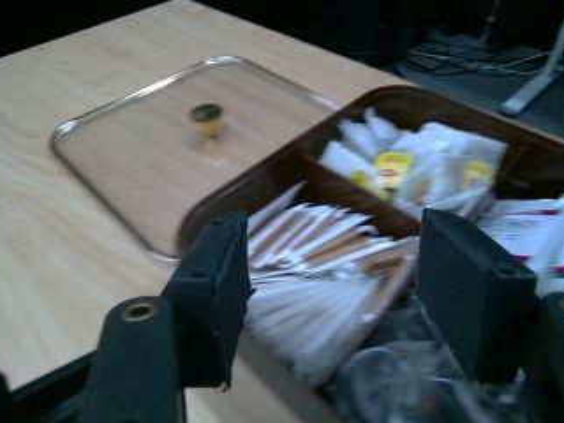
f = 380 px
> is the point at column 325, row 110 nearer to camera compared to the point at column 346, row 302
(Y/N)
N
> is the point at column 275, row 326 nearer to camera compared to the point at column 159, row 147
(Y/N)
Y
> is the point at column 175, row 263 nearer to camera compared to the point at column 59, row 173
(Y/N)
Y
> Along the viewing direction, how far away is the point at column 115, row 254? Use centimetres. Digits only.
29.8
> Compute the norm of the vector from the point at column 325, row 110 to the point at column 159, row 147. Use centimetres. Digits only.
17.7
